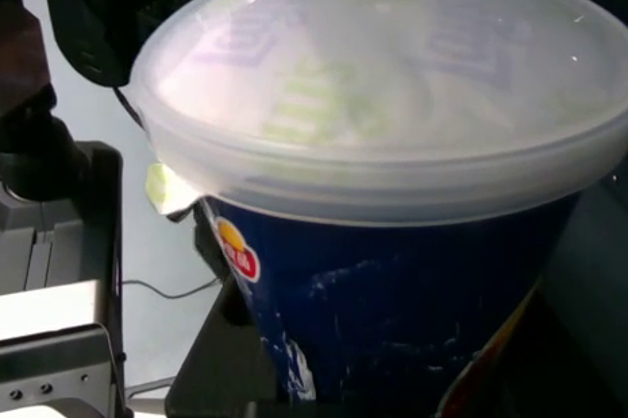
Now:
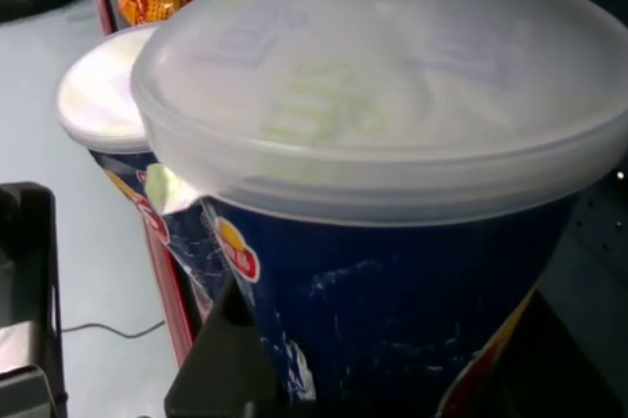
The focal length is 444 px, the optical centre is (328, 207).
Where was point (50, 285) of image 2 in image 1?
[115, 245]
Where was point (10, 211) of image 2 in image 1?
[82, 169]
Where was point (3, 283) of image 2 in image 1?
[73, 240]
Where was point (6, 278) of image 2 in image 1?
[76, 235]
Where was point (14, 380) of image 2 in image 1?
[80, 335]
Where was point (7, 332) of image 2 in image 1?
[75, 288]
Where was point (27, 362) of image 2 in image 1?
[93, 319]
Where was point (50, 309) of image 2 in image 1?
[114, 269]
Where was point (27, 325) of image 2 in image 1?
[94, 284]
